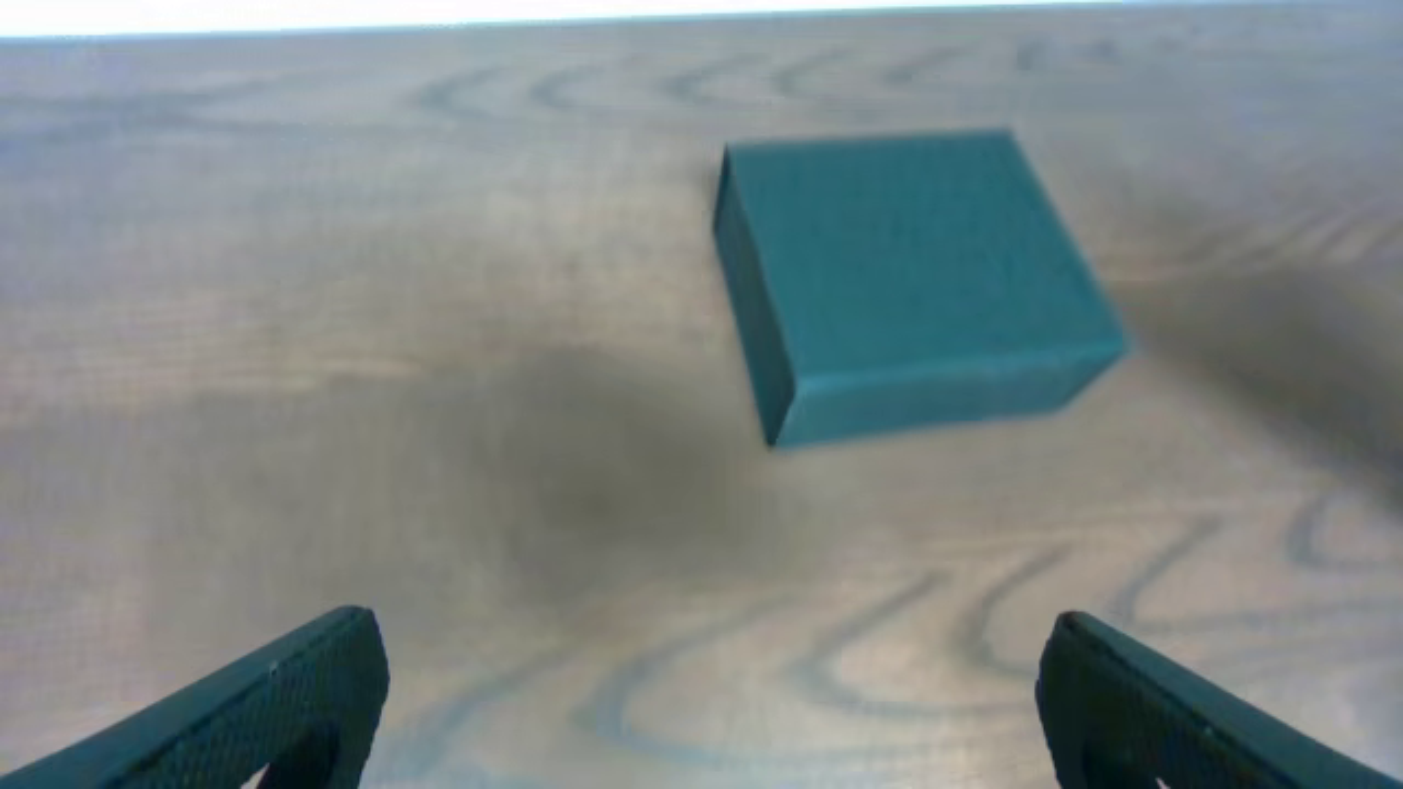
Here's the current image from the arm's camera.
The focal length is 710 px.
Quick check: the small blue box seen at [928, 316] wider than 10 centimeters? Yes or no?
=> yes
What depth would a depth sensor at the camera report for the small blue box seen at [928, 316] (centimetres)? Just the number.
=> 39.8
